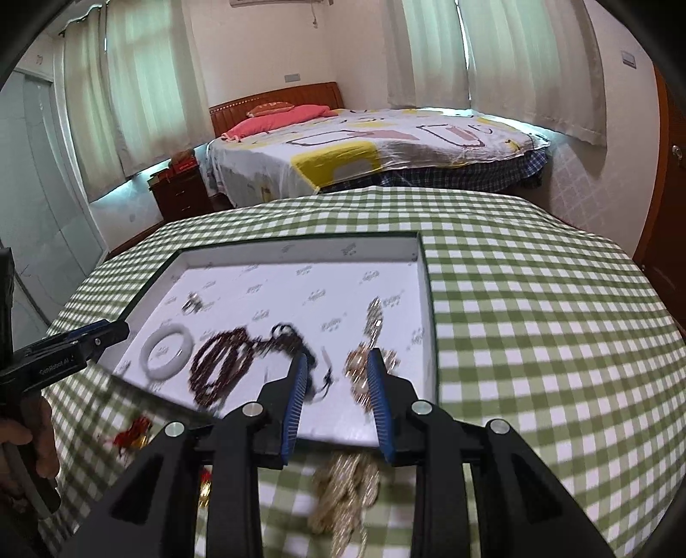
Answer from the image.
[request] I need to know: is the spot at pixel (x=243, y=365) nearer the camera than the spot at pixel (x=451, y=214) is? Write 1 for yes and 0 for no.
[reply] 1
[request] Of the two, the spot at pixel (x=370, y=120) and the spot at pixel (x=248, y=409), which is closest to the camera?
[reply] spot at pixel (x=248, y=409)
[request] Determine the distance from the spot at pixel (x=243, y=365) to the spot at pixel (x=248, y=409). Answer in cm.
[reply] 13.8
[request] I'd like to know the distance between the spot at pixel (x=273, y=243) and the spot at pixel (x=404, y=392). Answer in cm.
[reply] 25.2
